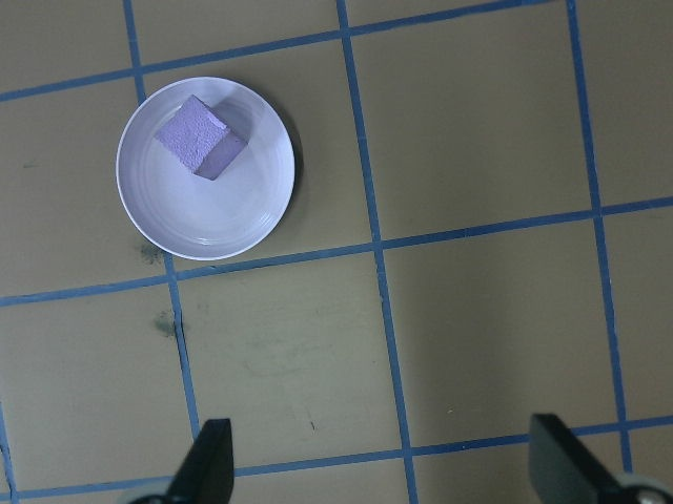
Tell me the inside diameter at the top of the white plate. roughly 188 mm
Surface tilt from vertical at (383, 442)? roughly 90 degrees
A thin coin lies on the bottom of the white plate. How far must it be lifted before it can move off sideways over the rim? roughly 22 mm
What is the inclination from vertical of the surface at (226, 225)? roughly 84 degrees
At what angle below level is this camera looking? roughly 85 degrees
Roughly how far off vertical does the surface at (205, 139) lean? roughly 87 degrees
